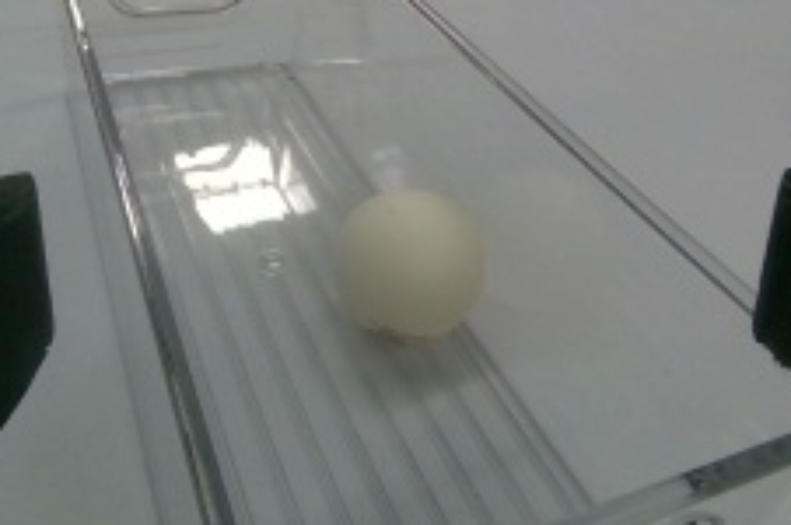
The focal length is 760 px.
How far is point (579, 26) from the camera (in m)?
0.409
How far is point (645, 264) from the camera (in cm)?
16.0
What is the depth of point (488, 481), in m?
0.183
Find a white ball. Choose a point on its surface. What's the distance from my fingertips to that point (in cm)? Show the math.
Where the fingertips would meet: pixel (390, 204), depth ≈ 11.4 cm
White ball: pixel (411, 253), depth ≈ 19.4 cm
Ahead = object depth − fingertip depth = 19.4 − 11.4 = 8.0 cm
Right of the fingertips ≈ 1.2 cm
Down from the fingertips ≈ 1.8 cm
Total distance = √(ahead² + right² + down²) = √(8.0² + 1.2² + 1.8²) = 8.3 cm
